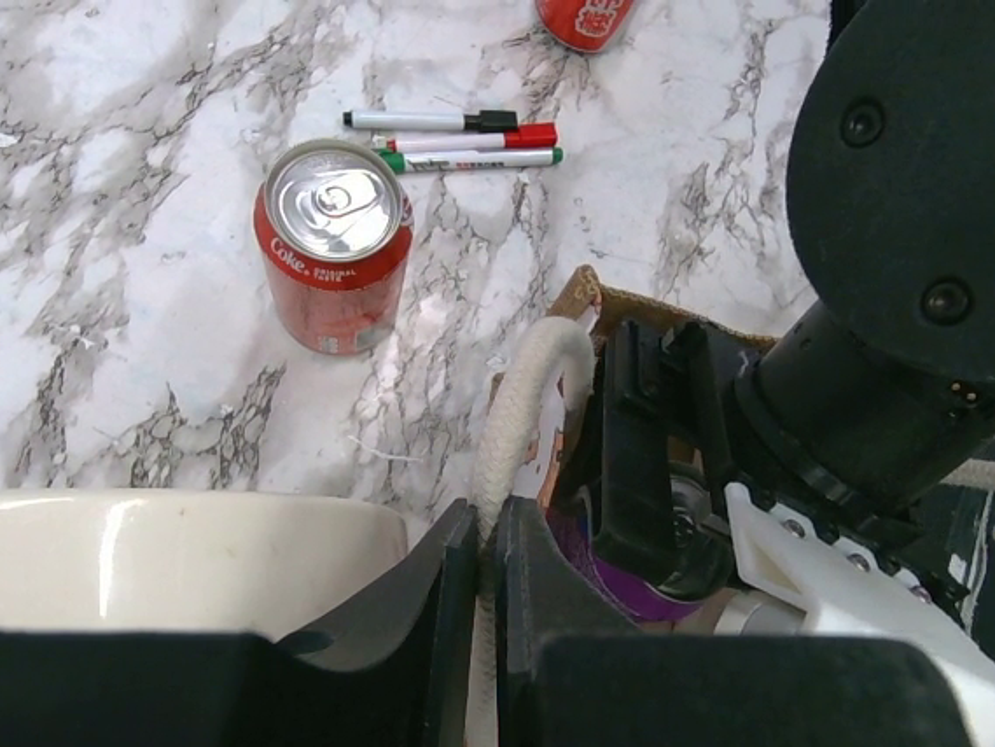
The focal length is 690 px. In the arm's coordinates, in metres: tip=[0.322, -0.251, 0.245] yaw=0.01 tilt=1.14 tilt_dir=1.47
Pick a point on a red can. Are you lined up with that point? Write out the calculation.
Red can: pixel (333, 210)
Where the gripper would land if it went straight down: (407, 570)
Error right in the picture ≈ -0.044 m
Error up in the picture ≈ 0.133 m
Picture right, in the arm's axes = (cos(yaw), sin(yaw)) = (cos(0.01), sin(0.01)) = (1.000, 0.010)
Picture up, in the arm's axes = (-sin(yaw), cos(yaw)) = (-0.010, 1.000)
Move = error right · picture right + error up · picture up = -0.044 · (1.000, 0.010) + 0.133 · (-0.010, 1.000) = (-0.045, 0.133) m
Target = tip + move = (0.322, -0.251) + (-0.045, 0.133) = (0.277, -0.118) m
Distance to move = √((-0.045)² + 0.133²) = 0.140 m
Lined up (within 0.02 m)? 0.140 ≥ 0.02, so no
